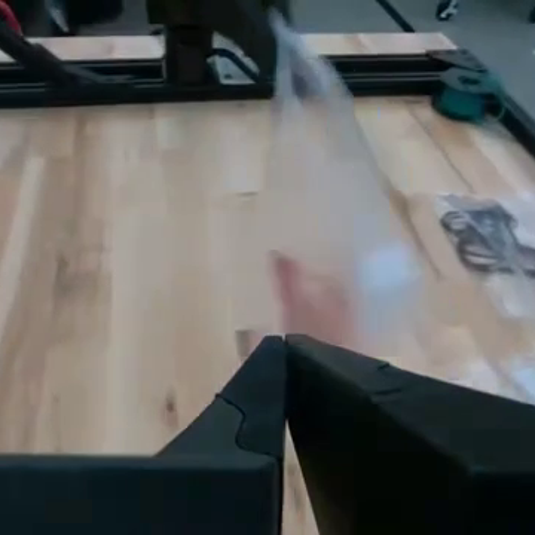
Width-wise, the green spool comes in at 5.4 centimetres.
